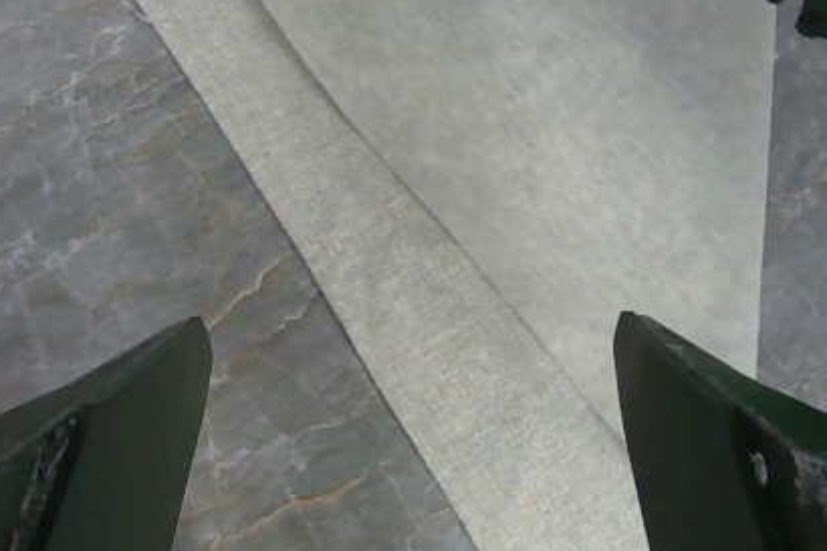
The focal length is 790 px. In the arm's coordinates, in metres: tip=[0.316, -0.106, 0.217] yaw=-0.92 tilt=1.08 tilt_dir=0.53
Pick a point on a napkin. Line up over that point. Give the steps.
Napkin: at (569, 156)
Spot straight below the gripper: (314, 367)
Offset right in the picture ~ 0.122 m
Offset up in the picture ~ 0.103 m
Picture right, in the arm's axes = (cos(yaw), sin(yaw)) = (cos(-0.92), sin(-0.92)) = (0.606, -0.796)
Picture up, in the arm's axes = (-sin(yaw), cos(yaw)) = (0.796, 0.606)
Move = offset right * picture right + offset up * picture up = 0.122 * (0.606, -0.796) + 0.103 * (0.796, 0.606) = (0.156, -0.035) m
New position = tip + move = (0.316, -0.106) + (0.156, -0.035) = (0.472, -0.141) m
Length of the move = sqrt(0.156**2 + (-0.035)**2) = 0.160 m
Lined up already (within 0.02 m)? 0.160 >= 0.02, so no
